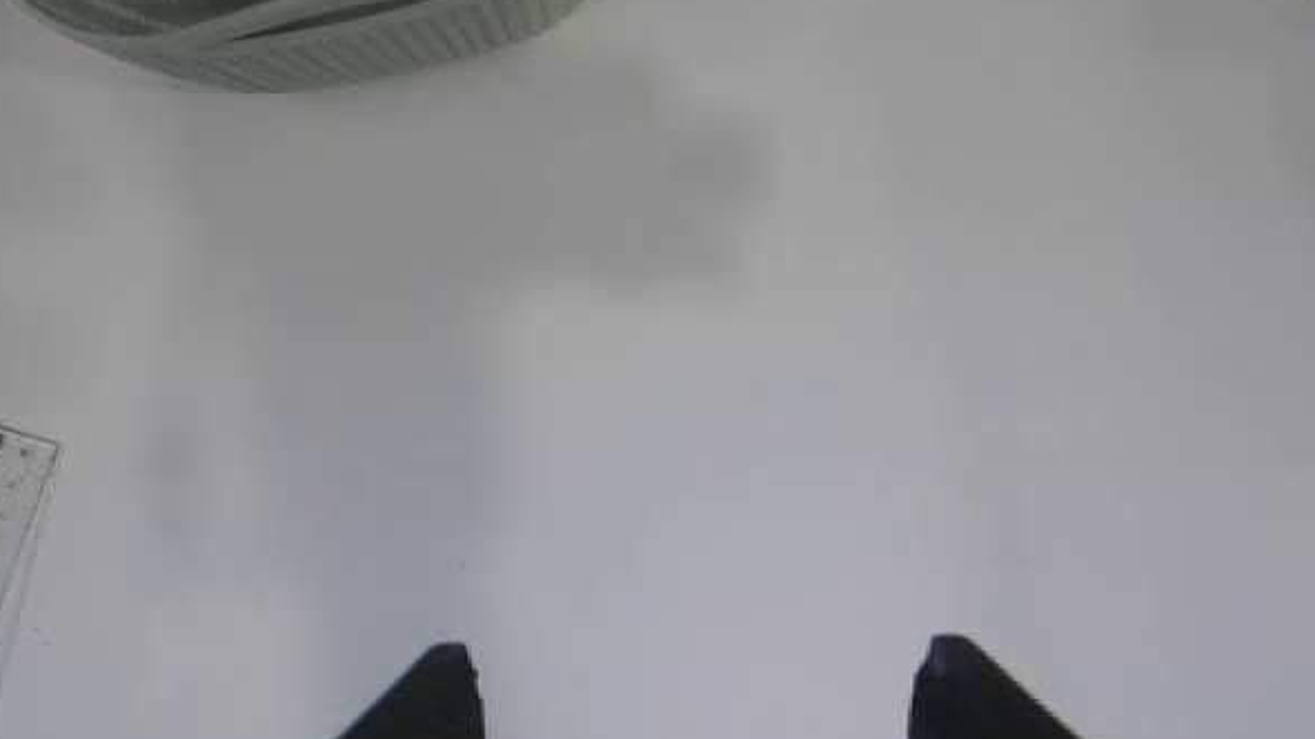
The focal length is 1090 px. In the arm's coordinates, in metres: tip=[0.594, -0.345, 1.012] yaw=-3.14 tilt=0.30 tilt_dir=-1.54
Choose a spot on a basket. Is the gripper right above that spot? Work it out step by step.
Basket: at (319, 5)
Where the gripper would land: (682, 434)
Error right in the picture ~ -0.077 m
Error up in the picture ~ 0.102 m
Picture right, in the arm's axes = (cos(yaw), sin(yaw)) = (cos(-3.14), sin(-3.14)) = (-1.000, -0.002)
Picture up, in the arm's axes = (-sin(yaw), cos(yaw)) = (0.002, -1.000)
Move = error right * picture right + error up * picture up = -0.077 * (-1.000, -0.002) + 0.102 * (0.002, -1.000) = (0.077, -0.102) m
Target = tip + move = (0.594, -0.345) + (0.077, -0.102) = (0.671, -0.447) m
Length of the move = sqrt(0.077**2 + (-0.102)**2) = 0.128 m
Lined up (within 0.02 m)? 0.128 >= 0.02, so no
